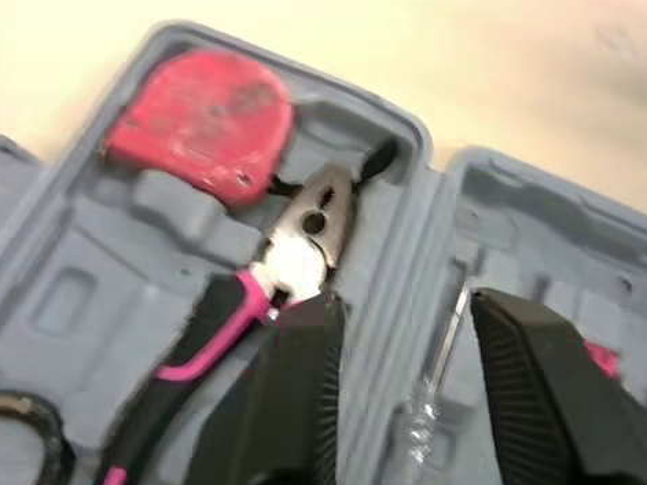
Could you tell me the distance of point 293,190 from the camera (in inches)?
8.19

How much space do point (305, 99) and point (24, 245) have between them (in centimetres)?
11.6

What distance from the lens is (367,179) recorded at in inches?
8.26

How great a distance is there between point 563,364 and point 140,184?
0.548ft

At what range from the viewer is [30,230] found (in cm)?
19.0

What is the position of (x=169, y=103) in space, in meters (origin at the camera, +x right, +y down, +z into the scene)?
(-0.057, -0.052, 0.207)

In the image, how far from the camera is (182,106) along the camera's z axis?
0.207m

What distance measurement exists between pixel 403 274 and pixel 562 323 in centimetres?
12.3

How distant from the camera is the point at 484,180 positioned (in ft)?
0.707

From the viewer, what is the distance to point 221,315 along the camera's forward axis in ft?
0.588

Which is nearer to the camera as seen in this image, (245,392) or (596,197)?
(245,392)

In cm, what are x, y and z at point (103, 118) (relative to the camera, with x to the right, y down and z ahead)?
(-8.0, -4.5, 20.5)

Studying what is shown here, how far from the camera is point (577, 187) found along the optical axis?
0.699 feet

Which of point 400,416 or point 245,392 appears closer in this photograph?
point 245,392

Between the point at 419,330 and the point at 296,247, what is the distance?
0.173ft

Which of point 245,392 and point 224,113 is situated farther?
point 224,113

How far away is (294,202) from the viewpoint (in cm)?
20.2

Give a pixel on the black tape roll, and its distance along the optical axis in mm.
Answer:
[4,405], 169 mm
